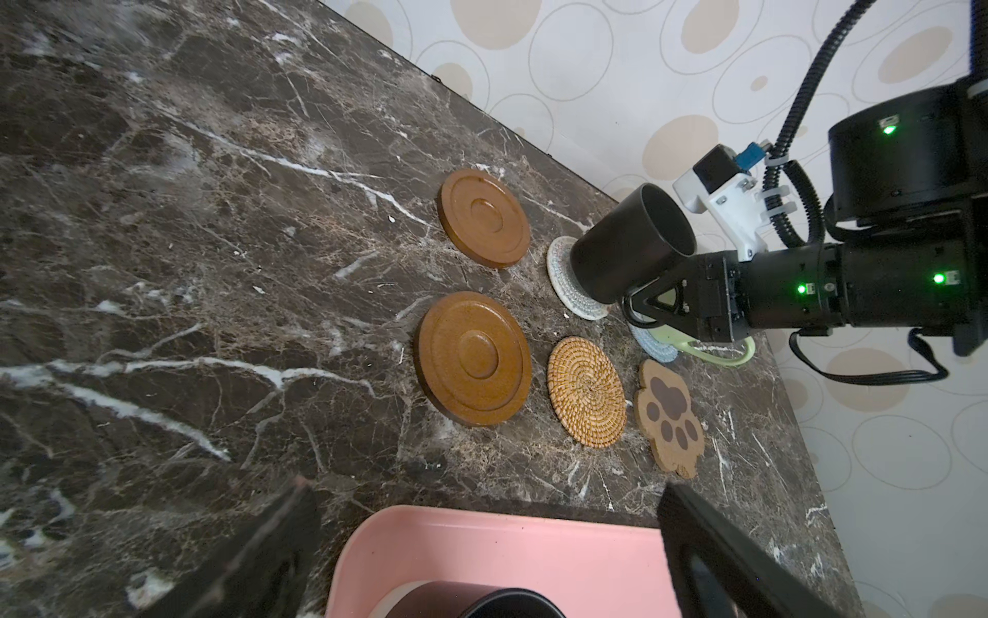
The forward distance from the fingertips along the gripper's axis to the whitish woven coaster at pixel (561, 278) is 30.3 centimetres.
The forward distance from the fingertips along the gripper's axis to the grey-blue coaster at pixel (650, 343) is 31.5 centimetres.
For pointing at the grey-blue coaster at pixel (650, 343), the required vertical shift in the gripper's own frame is down.
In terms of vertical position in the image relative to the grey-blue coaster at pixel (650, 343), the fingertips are further down.
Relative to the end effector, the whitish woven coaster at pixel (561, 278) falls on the right.
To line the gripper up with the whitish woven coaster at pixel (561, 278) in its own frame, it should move 8.6 centimetres right and 5.9 centimetres down.
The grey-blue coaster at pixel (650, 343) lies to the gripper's right.
